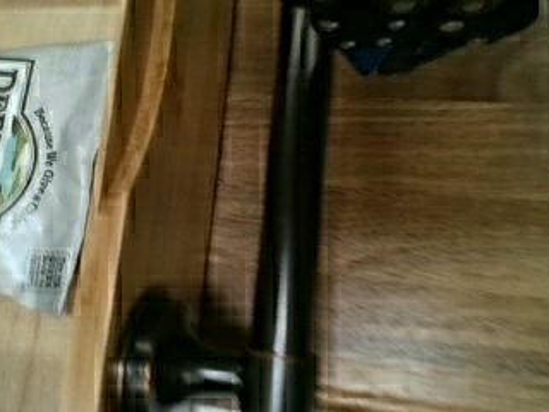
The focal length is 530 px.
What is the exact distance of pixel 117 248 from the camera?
161mm

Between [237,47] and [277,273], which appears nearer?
[277,273]

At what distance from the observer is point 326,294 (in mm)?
240

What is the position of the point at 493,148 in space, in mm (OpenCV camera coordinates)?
(99, -26, 239)

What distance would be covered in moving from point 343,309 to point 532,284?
0.263ft

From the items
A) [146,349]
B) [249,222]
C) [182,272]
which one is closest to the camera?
[146,349]

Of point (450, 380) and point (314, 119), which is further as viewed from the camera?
point (450, 380)

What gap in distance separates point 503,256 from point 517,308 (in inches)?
0.87

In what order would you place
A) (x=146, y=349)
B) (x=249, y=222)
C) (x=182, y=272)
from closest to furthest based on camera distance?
(x=146, y=349) < (x=182, y=272) < (x=249, y=222)

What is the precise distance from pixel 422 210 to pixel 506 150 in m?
0.046

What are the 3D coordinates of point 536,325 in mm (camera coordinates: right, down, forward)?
(109, 50, 222)

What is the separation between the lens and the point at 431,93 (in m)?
0.249

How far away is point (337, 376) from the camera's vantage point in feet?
0.768

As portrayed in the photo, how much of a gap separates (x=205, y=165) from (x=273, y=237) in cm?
7.2

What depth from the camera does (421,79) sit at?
251 millimetres

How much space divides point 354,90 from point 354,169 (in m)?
0.040

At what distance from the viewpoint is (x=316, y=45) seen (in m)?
0.190

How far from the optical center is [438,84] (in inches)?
9.81

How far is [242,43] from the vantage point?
0.879ft

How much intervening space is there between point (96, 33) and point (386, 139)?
0.156 m

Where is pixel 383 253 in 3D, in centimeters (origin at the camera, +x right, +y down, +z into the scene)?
(4.9, 2.1, 23.9)

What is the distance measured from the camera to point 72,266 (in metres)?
0.235

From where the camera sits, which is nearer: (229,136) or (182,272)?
(182,272)
